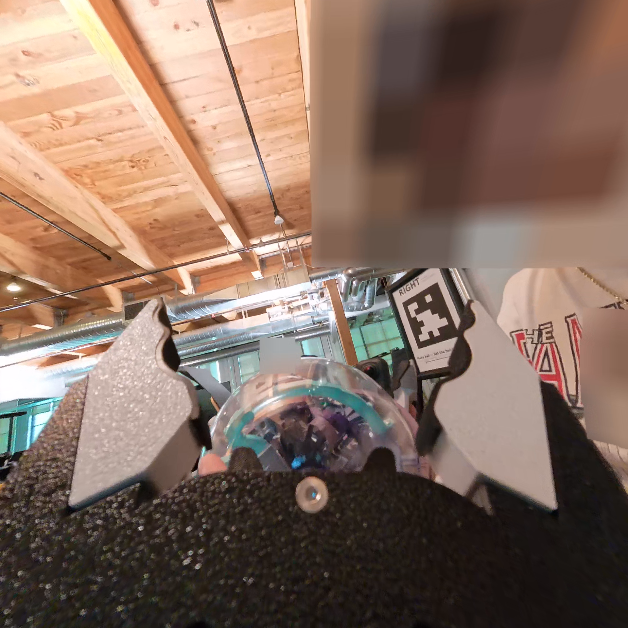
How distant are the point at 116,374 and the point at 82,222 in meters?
3.547

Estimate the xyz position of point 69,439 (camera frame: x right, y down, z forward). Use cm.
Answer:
(-5.9, 3.0, 6.3)

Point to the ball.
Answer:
(312,418)

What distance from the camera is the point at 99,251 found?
3601mm

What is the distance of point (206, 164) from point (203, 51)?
38.49 inches

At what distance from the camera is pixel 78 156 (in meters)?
2.407

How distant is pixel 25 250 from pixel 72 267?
60.2cm

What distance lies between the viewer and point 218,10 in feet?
5.762

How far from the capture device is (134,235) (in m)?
3.346

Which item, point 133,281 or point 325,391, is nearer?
point 325,391

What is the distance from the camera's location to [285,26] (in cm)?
190.7

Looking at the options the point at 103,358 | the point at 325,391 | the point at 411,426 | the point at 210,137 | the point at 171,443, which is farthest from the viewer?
the point at 210,137

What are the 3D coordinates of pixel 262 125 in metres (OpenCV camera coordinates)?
(-0.497, -1.816, 2.542)

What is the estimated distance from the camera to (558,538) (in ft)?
0.157

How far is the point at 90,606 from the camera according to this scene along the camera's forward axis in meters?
0.038

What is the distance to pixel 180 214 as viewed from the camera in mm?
3346

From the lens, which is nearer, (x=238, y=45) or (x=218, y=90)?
(x=238, y=45)

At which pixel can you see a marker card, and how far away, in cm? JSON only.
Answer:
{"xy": [426, 317], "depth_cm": 75.0}

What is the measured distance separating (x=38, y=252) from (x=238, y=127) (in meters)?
3.087
